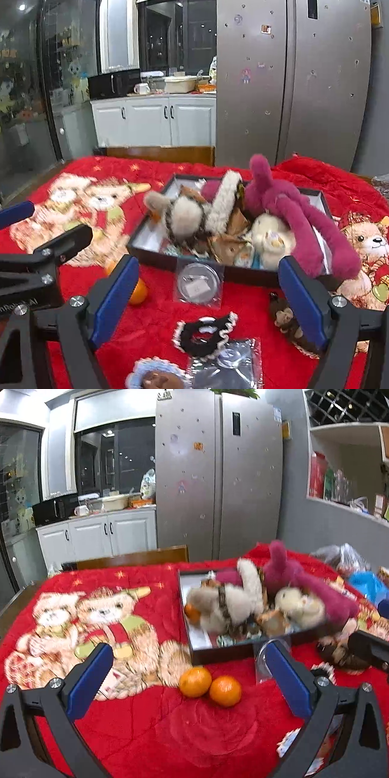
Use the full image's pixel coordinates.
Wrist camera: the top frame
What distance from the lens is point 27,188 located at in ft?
1.799

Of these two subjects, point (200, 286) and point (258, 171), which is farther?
point (258, 171)

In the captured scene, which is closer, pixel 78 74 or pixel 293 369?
pixel 293 369

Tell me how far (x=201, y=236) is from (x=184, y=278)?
0.075 metres

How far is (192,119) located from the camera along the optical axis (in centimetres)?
171.8

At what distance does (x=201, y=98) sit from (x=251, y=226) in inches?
58.84

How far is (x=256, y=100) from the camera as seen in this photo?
1115 mm

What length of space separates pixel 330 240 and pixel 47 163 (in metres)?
2.222

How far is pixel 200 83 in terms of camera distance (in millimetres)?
1712

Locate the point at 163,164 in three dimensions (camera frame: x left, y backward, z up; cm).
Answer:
(8.5, -58.7, 8.1)

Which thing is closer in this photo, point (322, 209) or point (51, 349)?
point (51, 349)

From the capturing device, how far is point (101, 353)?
189mm

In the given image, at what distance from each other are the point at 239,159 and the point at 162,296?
3.932 feet

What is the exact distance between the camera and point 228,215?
324mm

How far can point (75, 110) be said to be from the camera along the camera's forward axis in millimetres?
1928

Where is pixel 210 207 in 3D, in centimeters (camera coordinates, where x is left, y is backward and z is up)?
(-2.6, -34.8, -2.1)

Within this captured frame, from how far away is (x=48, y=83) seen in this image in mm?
1403
